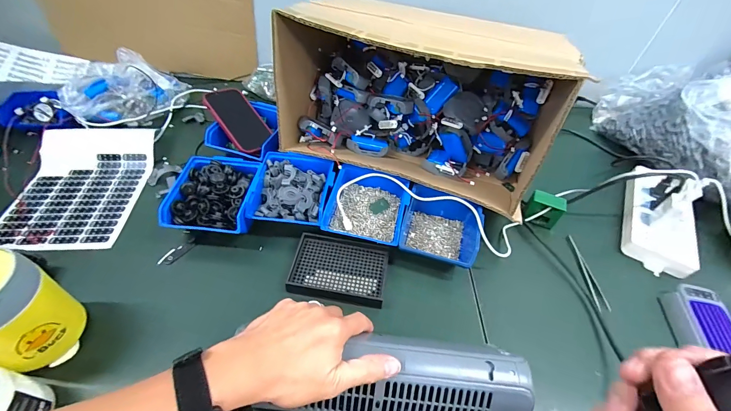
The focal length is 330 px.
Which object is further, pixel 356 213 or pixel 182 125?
pixel 182 125

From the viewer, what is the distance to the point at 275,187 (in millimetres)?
535

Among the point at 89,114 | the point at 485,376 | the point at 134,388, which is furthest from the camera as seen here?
the point at 89,114

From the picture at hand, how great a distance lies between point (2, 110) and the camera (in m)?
0.634

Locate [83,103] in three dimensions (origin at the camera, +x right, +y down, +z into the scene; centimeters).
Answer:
(-54.9, -19.9, 63.4)

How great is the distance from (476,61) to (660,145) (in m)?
0.534

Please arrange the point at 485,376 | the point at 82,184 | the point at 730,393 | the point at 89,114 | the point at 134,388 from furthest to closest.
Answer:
the point at 89,114 → the point at 82,184 → the point at 485,376 → the point at 134,388 → the point at 730,393

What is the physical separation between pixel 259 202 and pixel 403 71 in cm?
35.6

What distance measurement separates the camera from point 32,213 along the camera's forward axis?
523 mm

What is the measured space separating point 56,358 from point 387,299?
15.94 inches

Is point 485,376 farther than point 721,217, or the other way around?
point 721,217

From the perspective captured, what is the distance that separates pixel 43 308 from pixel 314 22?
17.72 inches

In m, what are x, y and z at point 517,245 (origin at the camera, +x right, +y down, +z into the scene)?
(0.254, 0.068, 0.544)

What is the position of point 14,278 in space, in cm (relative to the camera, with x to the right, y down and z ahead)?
(-33.6, 7.0, 31.2)

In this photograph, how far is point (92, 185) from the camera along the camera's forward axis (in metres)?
0.576

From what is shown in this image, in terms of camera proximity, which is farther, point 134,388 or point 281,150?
point 281,150

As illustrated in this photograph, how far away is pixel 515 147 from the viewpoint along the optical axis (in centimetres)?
57.2

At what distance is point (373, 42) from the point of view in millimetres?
421

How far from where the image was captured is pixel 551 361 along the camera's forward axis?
1.557ft

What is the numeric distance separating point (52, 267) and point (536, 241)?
72.8 cm

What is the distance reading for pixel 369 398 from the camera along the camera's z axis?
0.323 m

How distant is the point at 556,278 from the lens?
505 millimetres

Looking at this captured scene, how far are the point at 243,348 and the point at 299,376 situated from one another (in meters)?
0.055
